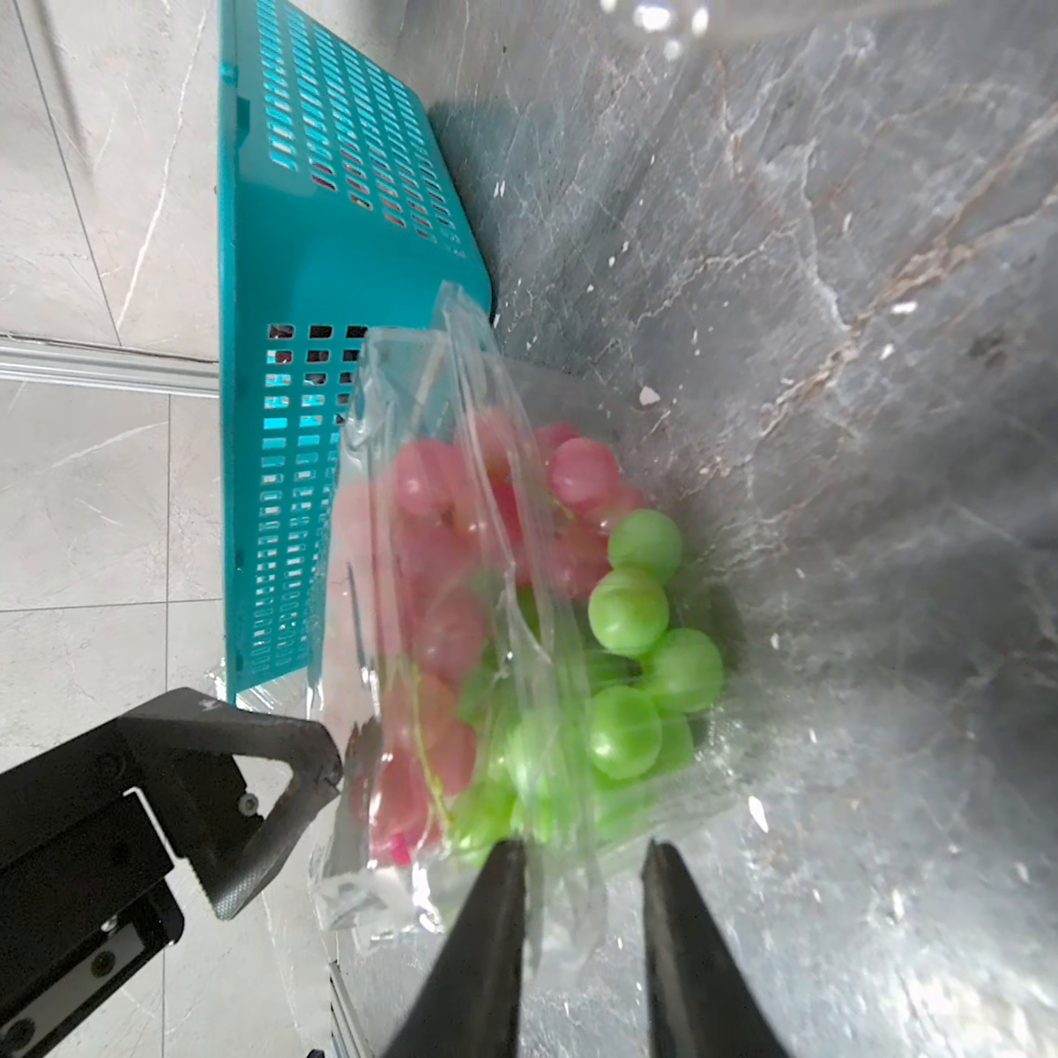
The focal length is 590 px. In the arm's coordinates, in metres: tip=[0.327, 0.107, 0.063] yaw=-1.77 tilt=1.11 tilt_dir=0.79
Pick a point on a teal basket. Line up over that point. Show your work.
Teal basket: pixel (343, 229)
Spot straight below the gripper: (825, 799)
Error right in the image ~ -0.136 m
Error up in the image ~ 0.155 m
Image right, in the arm's axes = (cos(yaw), sin(yaw)) = (cos(-1.77), sin(-1.77)) = (-0.198, -0.980)
Image up, in the arm's axes = (-sin(yaw), cos(yaw)) = (0.980, -0.198)
Move = error right * image right + error up * image up = -0.136 * (-0.198, -0.980) + 0.155 * (0.980, -0.198) = (0.179, 0.103) m
Target = tip + move = (0.327, 0.107) + (0.179, 0.103) = (0.506, 0.210) m
Distance to move = sqrt(0.179**2 + 0.103**2) = 0.207 m
Already lined up (within 0.02 m)? 0.207 >= 0.02, so no
